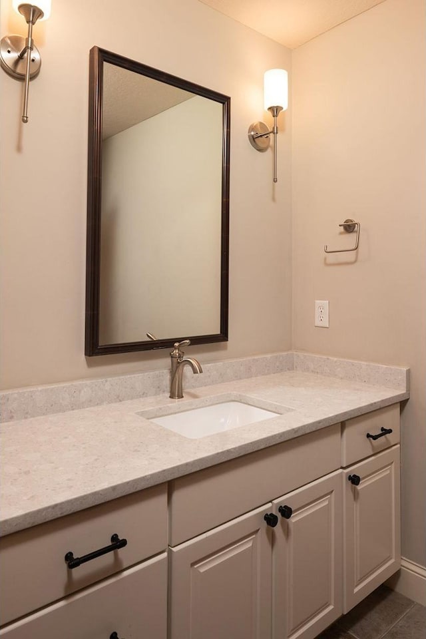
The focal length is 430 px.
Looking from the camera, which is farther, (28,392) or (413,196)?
(413,196)

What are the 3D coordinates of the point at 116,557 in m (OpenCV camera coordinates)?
(-0.20, 0.49, 0.89)

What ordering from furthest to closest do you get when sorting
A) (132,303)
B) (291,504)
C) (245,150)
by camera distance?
1. (245,150)
2. (132,303)
3. (291,504)

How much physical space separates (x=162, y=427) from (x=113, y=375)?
0.37 meters

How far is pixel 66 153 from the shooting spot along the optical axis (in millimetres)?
1354

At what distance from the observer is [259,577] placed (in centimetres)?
117

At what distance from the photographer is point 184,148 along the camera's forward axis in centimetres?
164

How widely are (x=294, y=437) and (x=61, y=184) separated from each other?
104 cm

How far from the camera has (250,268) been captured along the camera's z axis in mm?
1926

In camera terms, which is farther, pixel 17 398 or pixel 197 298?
pixel 197 298

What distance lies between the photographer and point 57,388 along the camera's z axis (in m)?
1.33

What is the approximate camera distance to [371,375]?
1781 mm

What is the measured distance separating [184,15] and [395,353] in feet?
5.09

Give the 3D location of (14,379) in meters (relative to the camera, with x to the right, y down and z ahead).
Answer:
(-0.58, 0.18, 1.27)

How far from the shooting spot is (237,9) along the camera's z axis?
5.75 feet

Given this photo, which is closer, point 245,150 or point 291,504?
point 291,504

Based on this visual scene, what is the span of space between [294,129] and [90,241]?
48.9 inches

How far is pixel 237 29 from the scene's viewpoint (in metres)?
1.83

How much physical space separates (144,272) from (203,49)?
945mm

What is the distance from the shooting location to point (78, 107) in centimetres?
138

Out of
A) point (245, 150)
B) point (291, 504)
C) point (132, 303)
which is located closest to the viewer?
point (291, 504)

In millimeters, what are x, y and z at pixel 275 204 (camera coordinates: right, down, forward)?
(292, -542, 2023)

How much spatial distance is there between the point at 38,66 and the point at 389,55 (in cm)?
133
